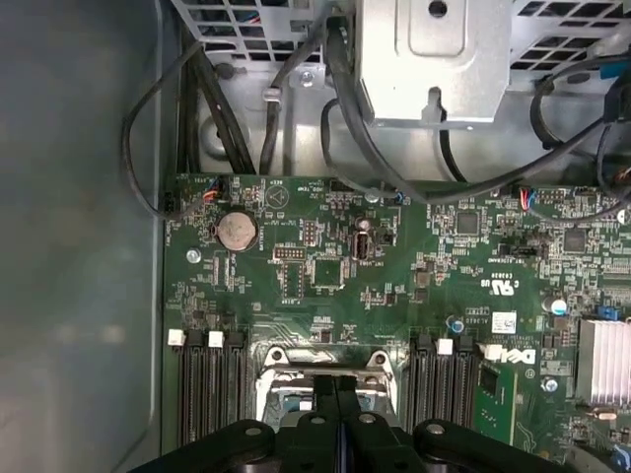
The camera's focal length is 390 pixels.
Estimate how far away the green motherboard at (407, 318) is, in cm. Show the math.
Physical span ≈ 22.5 cm
Edge pixels: (164, 313), (580, 322)
Span in pixels = √((580 - 164)² + (322 - 313)²) = 416 px
Distance from the camera = focal length × physical span / span in pixels = 390 × 22.5 / 416 = 21.1 cm
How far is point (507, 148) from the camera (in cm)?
22.0
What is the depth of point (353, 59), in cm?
13.7
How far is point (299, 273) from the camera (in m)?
0.210
